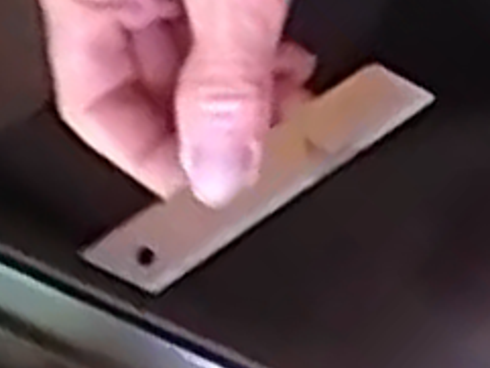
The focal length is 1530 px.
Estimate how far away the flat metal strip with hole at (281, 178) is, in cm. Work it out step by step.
Endpoints: (114, 277), (402, 76)
Actual size ≈ 9.2 cm
Size in pixels = sqrt((402 - 114)^2 + (277 - 76)^2) = 351 px
Depth = focal length * actual size / size in pixels = 1530 * 9.2 / 351 = 40.1 cm
